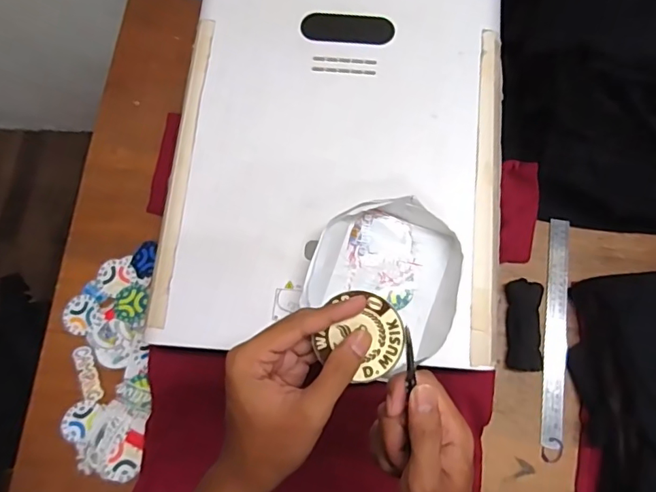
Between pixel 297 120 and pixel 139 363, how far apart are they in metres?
0.41

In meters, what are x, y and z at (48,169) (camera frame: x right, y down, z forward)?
(-0.978, -0.272, 1.822)

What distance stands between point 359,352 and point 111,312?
532 millimetres

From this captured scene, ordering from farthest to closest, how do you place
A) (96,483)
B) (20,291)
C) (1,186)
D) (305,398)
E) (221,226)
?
(1,186) → (20,291) → (96,483) → (221,226) → (305,398)

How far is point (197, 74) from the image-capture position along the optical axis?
661 mm

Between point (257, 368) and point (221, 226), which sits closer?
point (257, 368)

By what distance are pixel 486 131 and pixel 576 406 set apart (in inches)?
15.82

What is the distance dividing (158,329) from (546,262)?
1.789 feet

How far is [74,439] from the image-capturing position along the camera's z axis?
714mm

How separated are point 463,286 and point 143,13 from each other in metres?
0.74

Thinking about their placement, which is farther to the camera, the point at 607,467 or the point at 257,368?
the point at 607,467

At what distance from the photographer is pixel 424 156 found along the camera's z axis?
2.006 ft

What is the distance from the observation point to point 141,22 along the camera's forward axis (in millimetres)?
891

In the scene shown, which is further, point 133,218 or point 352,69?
point 133,218

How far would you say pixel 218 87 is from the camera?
64.8 cm

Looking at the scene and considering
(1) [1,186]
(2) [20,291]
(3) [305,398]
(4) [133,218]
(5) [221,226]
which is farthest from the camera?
(1) [1,186]

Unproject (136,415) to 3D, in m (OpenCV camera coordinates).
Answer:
(-0.262, 0.233, 0.713)

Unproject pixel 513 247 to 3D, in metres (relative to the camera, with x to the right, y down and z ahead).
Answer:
(0.280, 0.002, 0.736)

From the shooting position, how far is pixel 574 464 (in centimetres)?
66.4

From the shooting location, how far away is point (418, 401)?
33.7cm

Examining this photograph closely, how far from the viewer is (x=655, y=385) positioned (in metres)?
0.59

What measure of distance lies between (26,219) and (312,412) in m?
1.78

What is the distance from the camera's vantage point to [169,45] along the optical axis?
87.8 cm
